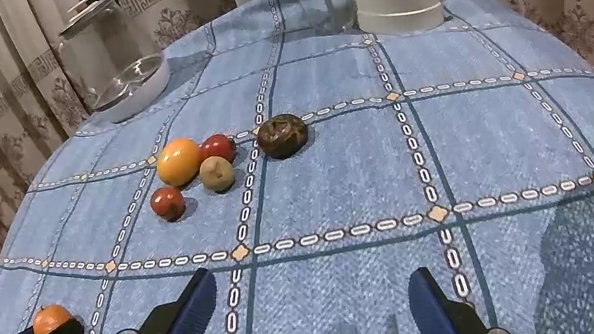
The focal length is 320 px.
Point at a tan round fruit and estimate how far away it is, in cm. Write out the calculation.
Position in the image: (215, 171)
Opposite edges: (205, 185), (228, 162)
Size in pixels = sqrt((228 - 205)**2 + (185 - 162)**2) = 33 px
True size ~ 2.6 cm
Distance from the camera = focal length * true size / size in pixels = 320 * 2.6 / 33 = 25.2 cm
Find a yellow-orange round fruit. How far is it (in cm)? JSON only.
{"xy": [177, 162], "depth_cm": 25.8}
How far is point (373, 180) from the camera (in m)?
0.21
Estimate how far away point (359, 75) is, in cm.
30.2
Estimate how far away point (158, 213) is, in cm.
23.7
